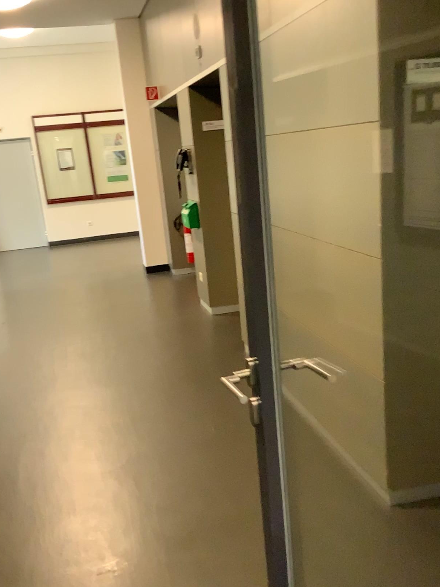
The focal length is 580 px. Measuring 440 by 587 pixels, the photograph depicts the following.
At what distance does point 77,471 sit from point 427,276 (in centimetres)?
197

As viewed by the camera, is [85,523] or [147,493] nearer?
[85,523]

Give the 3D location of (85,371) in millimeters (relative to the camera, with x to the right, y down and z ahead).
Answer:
(-1025, 593, 4369)

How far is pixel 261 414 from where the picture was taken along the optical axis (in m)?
1.36

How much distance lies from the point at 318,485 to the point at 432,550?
1.94ft

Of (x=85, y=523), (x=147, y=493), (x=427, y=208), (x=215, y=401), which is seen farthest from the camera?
(x=215, y=401)

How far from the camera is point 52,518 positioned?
260 centimetres

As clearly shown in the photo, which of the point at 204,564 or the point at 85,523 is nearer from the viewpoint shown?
the point at 204,564

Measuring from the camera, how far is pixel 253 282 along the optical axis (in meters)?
1.28

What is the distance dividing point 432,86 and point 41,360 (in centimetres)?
362

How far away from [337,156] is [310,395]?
54.5 inches

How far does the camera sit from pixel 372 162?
2184mm

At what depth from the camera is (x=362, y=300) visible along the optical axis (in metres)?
2.53

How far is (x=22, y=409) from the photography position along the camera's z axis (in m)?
3.79

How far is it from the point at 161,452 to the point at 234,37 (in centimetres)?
240

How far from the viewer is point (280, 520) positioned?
1444mm

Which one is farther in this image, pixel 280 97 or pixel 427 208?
pixel 280 97

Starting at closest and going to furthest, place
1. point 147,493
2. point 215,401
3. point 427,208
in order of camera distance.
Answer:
point 427,208, point 147,493, point 215,401

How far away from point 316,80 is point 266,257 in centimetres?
150

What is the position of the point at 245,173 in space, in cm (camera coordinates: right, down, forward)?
(5, -26, 123)

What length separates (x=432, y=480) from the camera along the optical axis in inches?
99.4

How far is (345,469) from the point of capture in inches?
109

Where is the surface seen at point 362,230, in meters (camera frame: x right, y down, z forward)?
(0.60, -0.27, 2.45)
